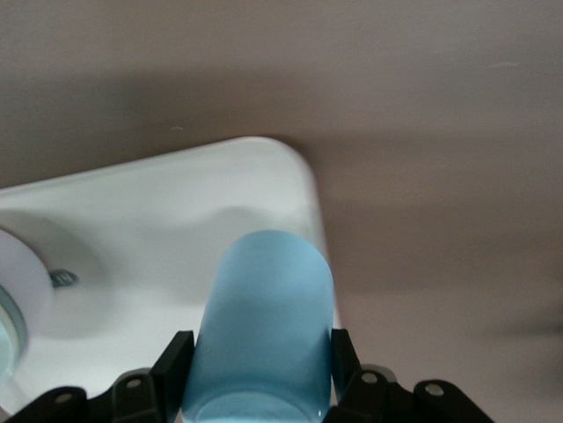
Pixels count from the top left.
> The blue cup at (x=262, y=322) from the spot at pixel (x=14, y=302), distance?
17.4 cm
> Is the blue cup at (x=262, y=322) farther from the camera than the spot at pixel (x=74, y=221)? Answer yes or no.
no
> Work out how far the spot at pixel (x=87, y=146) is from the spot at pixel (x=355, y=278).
21.1 cm
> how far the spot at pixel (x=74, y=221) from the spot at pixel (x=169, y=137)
9.5 cm
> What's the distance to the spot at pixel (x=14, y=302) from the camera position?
20.8 cm
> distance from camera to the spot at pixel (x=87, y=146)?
22.0 cm
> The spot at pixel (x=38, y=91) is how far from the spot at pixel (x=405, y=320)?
31.0 cm
